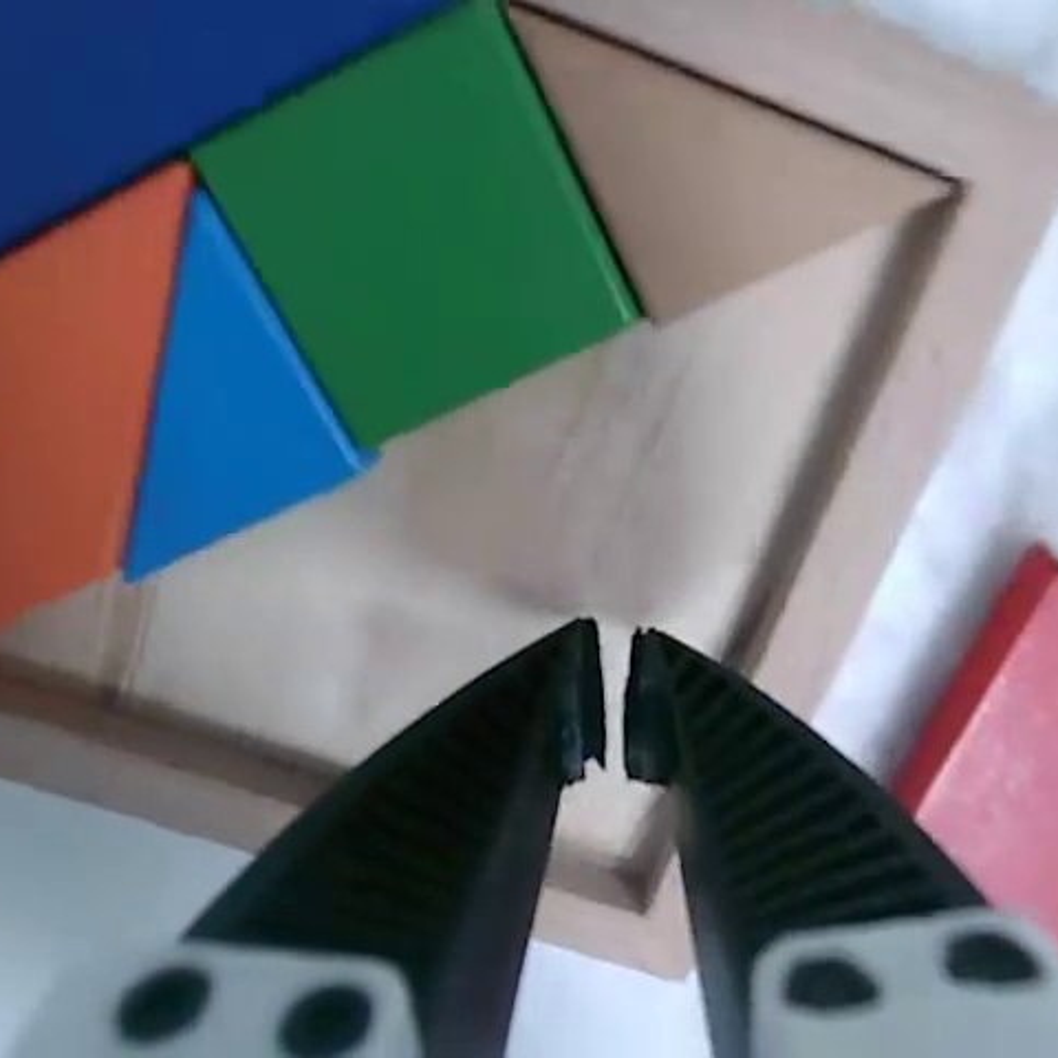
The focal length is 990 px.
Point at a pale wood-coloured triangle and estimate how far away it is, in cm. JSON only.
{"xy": [717, 188], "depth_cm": 11.3}
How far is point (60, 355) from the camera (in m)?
0.12
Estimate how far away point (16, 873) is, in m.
0.15
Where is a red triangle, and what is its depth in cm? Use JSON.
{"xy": [1037, 772], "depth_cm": 13.4}
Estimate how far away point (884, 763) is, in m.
0.14
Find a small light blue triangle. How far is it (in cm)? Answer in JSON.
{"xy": [232, 397], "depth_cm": 11.9}
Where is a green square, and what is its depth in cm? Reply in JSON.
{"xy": [408, 221], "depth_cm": 11.1}
